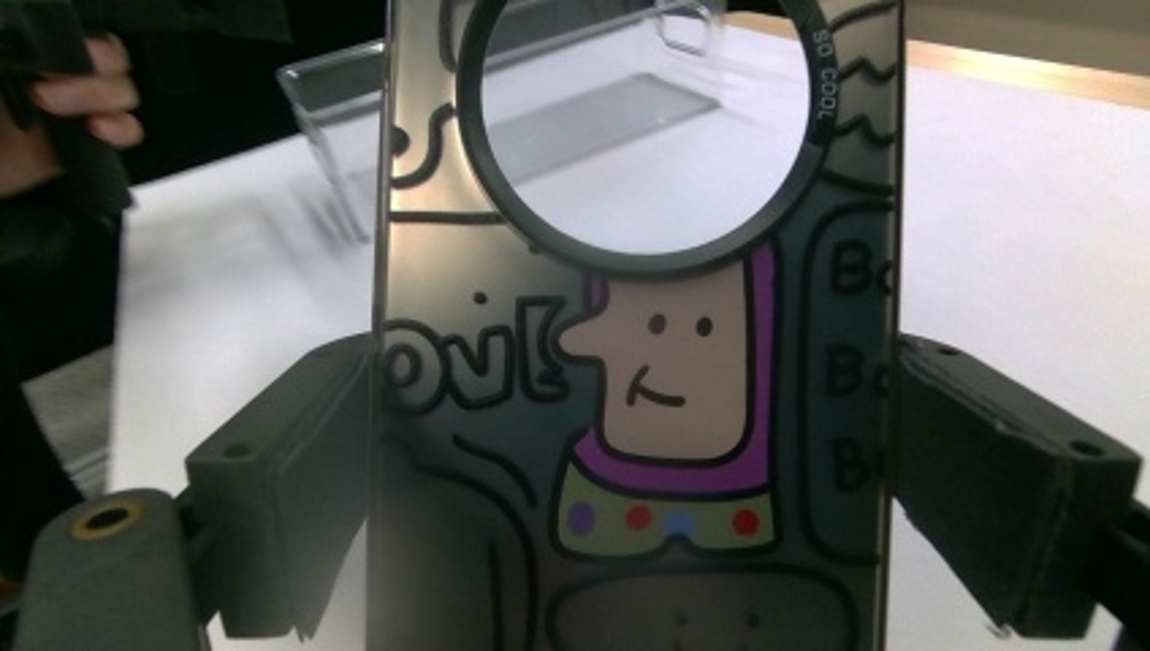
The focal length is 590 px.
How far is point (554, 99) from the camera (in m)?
0.329
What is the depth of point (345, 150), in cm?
29.2
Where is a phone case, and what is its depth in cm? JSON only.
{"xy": [636, 302], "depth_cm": 7.5}
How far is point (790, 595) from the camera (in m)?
0.077
